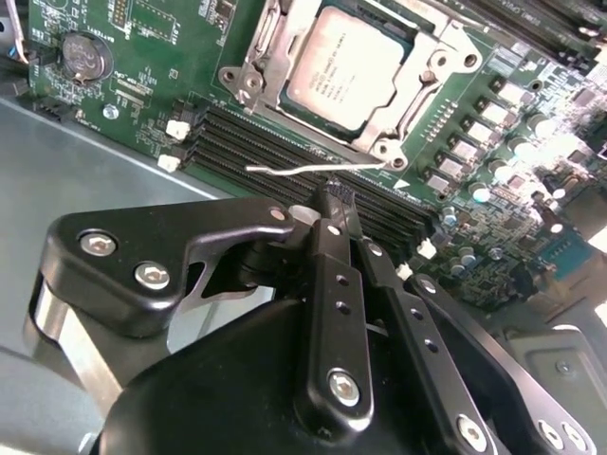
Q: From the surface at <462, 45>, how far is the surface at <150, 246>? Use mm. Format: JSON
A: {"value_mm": 150}
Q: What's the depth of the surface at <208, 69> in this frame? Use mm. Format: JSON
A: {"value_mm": 179}
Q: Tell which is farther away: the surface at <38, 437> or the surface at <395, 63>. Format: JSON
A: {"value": "surface at <395, 63>"}
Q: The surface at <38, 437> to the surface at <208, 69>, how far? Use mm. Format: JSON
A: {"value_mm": 156}
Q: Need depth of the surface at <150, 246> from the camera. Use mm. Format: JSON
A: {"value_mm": 79}
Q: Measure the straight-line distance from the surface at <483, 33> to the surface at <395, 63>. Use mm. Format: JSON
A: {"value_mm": 38}
